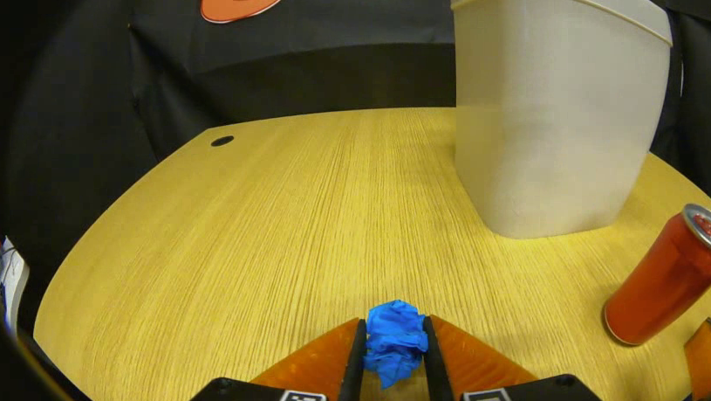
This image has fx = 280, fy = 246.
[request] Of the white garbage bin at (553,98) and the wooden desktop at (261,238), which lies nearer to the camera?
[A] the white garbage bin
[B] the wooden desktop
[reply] A
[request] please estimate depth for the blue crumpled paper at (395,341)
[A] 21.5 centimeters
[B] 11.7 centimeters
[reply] B
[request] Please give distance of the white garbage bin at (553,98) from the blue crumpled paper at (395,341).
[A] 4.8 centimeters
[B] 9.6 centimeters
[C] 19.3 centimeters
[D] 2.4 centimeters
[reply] C
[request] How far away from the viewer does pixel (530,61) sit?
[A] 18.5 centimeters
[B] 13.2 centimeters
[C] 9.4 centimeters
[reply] B
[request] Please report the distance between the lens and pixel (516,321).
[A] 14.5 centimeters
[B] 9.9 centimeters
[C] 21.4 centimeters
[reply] A
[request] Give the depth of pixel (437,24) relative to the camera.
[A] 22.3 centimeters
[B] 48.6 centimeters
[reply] B
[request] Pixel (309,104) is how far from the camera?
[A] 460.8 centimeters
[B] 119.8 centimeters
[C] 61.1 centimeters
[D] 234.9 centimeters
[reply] C
